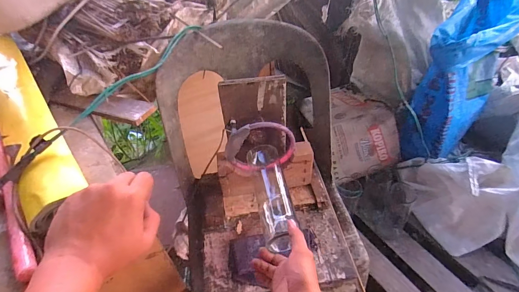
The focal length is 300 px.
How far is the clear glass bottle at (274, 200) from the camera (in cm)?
61.9
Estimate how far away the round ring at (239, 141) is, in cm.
64.3
